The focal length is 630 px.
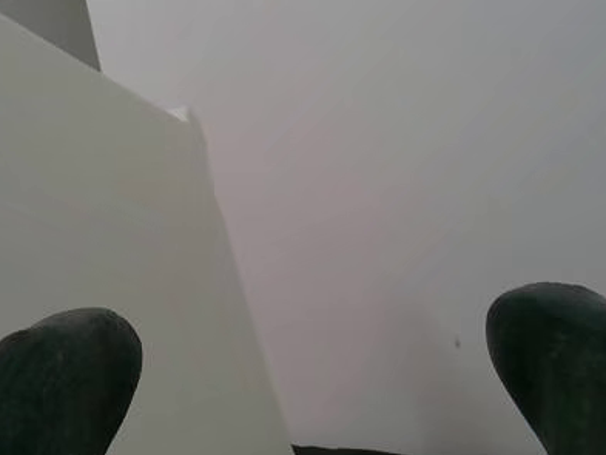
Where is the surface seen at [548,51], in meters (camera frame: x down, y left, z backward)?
(-0.116, -0.162, -0.432)

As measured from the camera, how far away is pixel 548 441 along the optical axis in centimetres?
8.9

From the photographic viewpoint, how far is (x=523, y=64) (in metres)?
0.441

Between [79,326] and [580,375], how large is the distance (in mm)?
66

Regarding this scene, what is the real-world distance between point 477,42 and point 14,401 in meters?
0.444

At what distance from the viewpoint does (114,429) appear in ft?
0.304

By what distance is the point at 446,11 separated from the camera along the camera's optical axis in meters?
0.463

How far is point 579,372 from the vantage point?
78mm

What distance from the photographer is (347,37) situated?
1.661ft

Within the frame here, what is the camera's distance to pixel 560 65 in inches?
16.92

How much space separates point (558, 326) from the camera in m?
0.084

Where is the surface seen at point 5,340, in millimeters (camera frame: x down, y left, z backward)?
(15, 39, -79)

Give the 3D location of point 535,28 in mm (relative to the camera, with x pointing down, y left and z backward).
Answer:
(-132, -154, -434)

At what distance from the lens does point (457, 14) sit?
0.459m
